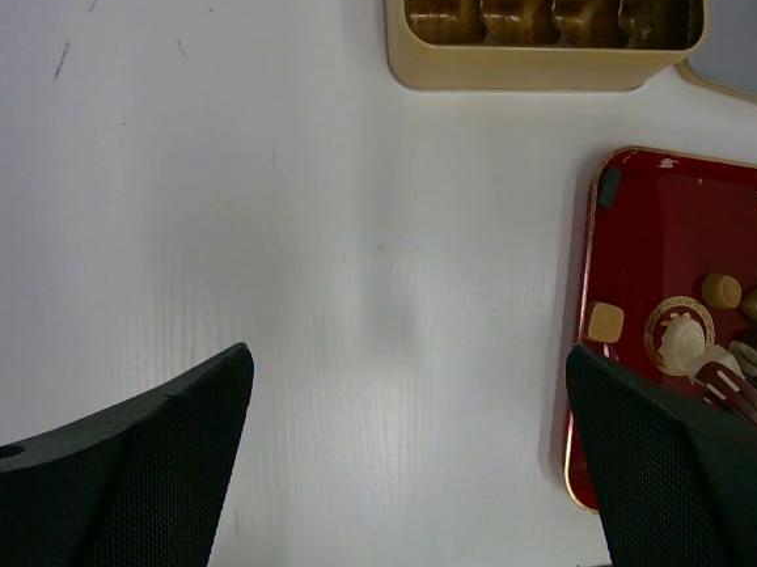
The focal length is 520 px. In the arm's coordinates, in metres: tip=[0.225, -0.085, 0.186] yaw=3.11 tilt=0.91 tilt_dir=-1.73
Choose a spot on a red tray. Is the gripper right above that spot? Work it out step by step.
Red tray: at (688, 216)
Where the gripper would land: (365, 333)
Gap right in the picture ≈ 0.223 m
Gap up in the picture ≈ 0.080 m
Picture right, in the arm's axes = (cos(yaw), sin(yaw)) = (cos(3.11), sin(3.11)) = (-1.000, 0.032)
Picture up, in the arm's axes = (-sin(yaw), cos(yaw)) = (-0.032, -1.000)
Move = gap right × picture right + gap up × picture up = 0.223 × (-1.000, 0.032) + 0.080 × (-0.032, -1.000) = (-0.226, -0.073) m
Target = tip + move = (0.225, -0.085) + (-0.226, -0.073) = (-0.001, -0.158) m
Distance to move = √((-0.226)² + (-0.073)²) = 0.237 m
Lined up (within 0.02 m)? 0.237 ≥ 0.02, so no
